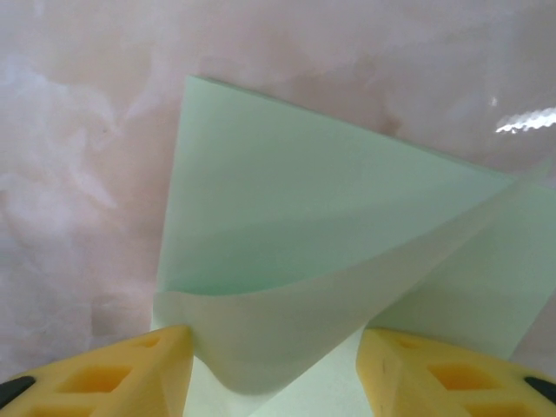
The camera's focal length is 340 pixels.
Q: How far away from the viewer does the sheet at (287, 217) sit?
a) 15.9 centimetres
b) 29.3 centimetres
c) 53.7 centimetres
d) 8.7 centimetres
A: d
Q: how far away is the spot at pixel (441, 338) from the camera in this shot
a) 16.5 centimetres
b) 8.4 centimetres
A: b
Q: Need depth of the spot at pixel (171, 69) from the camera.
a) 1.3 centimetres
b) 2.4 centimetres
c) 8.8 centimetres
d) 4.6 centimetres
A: c
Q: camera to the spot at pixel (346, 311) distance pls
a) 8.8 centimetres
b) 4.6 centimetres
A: a
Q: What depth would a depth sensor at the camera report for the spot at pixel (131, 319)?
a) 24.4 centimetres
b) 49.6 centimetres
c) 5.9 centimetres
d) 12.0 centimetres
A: d
